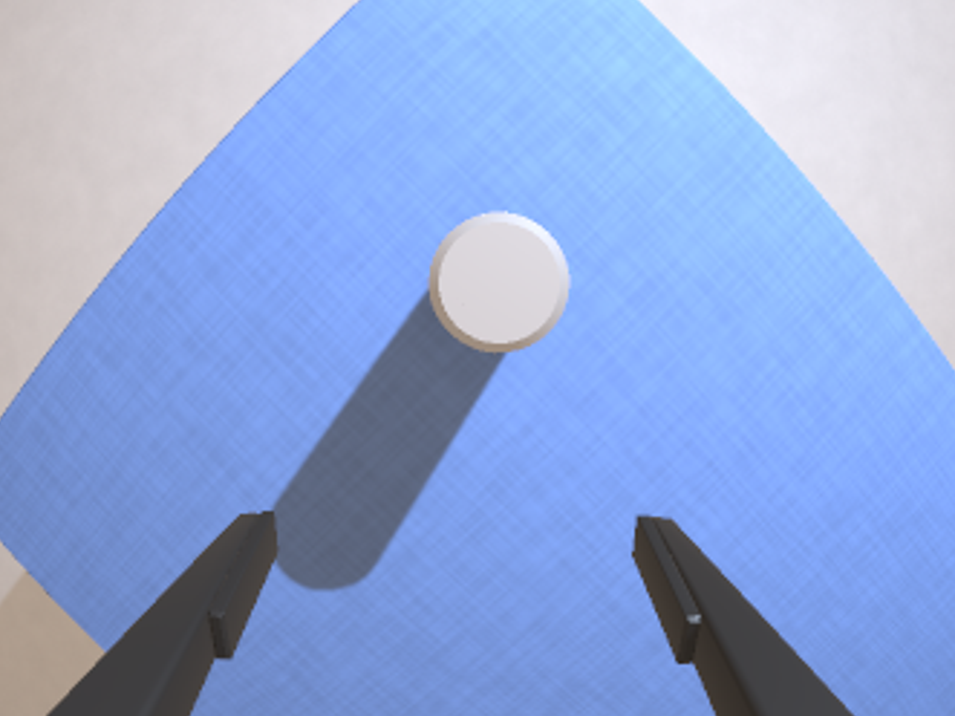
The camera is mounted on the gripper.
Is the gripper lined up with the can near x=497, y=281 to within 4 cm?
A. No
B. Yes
B. Yes
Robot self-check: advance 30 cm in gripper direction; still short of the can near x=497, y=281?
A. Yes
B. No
B. No
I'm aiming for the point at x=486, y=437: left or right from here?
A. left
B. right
B. right
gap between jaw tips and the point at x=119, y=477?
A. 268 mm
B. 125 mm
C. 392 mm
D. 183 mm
C. 392 mm
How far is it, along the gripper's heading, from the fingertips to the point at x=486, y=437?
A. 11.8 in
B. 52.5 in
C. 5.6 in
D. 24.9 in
A. 11.8 in
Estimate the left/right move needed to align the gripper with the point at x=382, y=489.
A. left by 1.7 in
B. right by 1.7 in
A. left by 1.7 in
